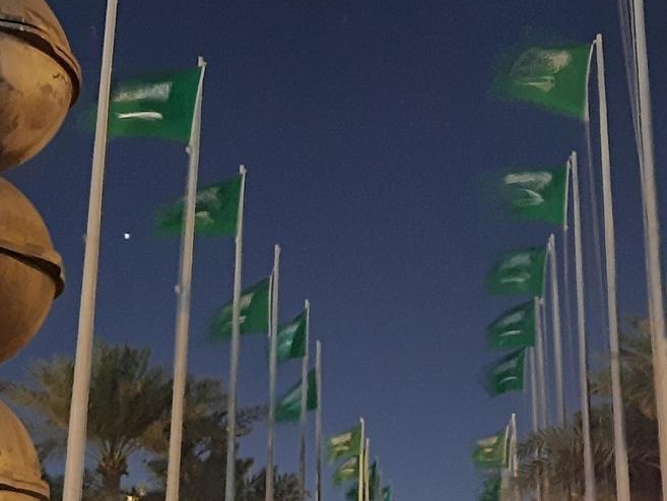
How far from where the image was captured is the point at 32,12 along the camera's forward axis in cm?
435

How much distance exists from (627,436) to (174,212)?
14051mm

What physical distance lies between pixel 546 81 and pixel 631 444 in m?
13.5

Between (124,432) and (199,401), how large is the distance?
166 inches

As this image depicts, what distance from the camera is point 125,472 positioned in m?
27.8

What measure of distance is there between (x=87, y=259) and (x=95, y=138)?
74.9 inches

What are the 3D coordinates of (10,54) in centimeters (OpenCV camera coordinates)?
(-123, -74, 425)

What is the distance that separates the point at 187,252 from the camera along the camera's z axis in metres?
17.4

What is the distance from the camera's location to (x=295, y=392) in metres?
30.1

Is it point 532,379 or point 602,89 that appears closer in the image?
point 602,89

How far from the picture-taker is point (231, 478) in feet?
73.6

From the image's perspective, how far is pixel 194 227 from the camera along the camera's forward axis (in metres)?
18.9

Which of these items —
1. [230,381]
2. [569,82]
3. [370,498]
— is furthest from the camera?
[370,498]

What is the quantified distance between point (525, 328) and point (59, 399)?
38.4 ft

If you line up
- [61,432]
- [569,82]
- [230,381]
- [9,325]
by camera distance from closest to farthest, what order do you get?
[9,325] < [569,82] < [230,381] < [61,432]

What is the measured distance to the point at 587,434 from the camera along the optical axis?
68.4 feet

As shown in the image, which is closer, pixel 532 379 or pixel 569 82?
pixel 569 82

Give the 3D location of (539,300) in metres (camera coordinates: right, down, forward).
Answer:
(5.53, 1.34, 29.01)

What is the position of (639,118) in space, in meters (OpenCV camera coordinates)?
(3.98, -1.71, 14.20)

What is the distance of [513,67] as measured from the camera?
17016mm

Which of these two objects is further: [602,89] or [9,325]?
[602,89]

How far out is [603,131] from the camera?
1961cm

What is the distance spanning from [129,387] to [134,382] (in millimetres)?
204
